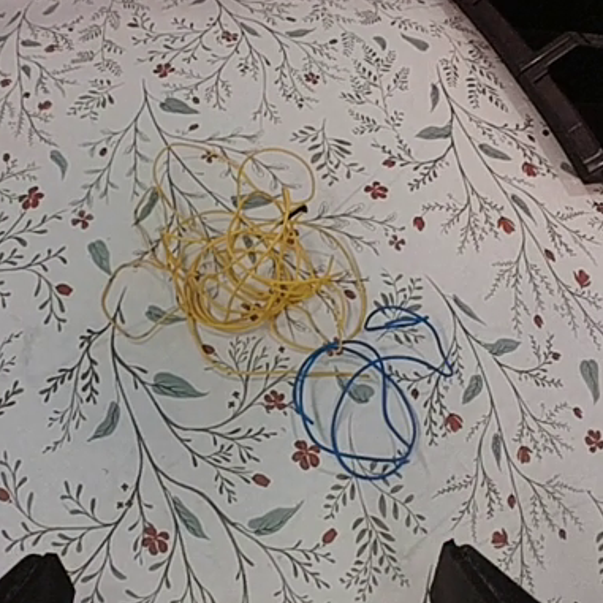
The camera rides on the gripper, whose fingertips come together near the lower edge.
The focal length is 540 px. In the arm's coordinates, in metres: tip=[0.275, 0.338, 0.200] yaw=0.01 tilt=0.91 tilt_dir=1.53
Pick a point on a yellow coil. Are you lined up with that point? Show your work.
Yellow coil: at (247, 263)
Where the gripper would land if lowered vertically: (224, 569)
Error right in the image ≈ 0.016 m
Error up in the image ≈ 0.186 m
Image right, in the arm's axes = (cos(yaw), sin(yaw)) = (cos(0.01), sin(0.01)) = (1.000, 0.010)
Image up, in the arm's axes = (-sin(yaw), cos(yaw)) = (-0.010, 1.000)
Move = error right * image right + error up * image up = 0.016 * (1.000, 0.010) + 0.186 * (-0.010, 1.000) = (0.014, 0.186) m
New position = tip + move = (0.275, 0.338) + (0.014, 0.186) = (0.289, 0.524) m
Length of the move = sqrt(0.014^2 + 0.186^2) = 0.187 m
Lined up (within 0.02 m)? 0.187 >= 0.02, so no
